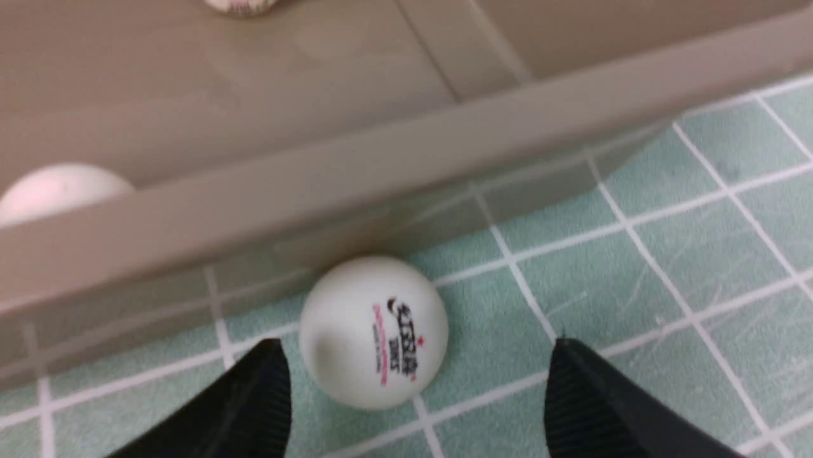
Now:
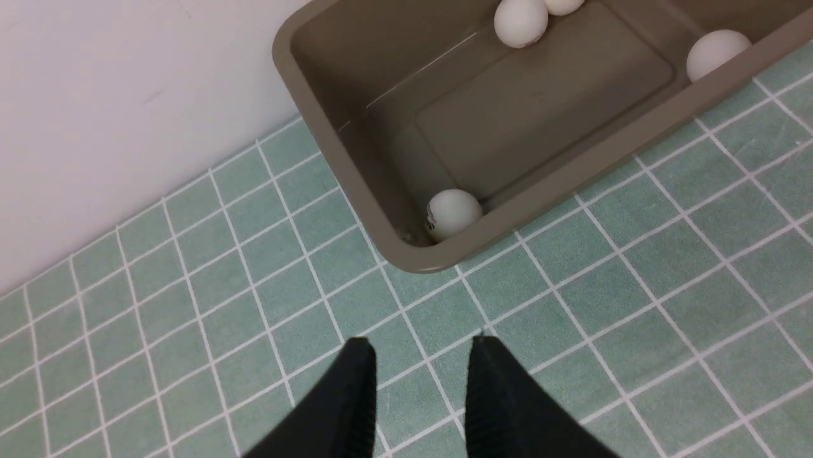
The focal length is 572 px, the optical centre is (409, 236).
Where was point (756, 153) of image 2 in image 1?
[583, 321]
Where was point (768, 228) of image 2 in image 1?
out of view
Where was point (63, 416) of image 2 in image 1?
out of view
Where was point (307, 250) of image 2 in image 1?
out of view
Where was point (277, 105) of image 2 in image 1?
out of view
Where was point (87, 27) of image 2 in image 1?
out of view
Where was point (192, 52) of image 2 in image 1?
out of view
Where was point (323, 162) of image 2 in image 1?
out of view
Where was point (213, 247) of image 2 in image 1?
out of view
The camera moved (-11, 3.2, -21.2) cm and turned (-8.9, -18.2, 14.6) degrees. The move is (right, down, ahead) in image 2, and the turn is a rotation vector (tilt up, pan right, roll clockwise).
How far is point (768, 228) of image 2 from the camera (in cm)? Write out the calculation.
Same point in image 1: out of view, so can't triangulate
Estimated depth ≈ 35.4 cm
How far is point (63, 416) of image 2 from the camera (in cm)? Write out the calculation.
Same point in image 1: out of view, so can't triangulate
Estimated depth ≈ 44.4 cm
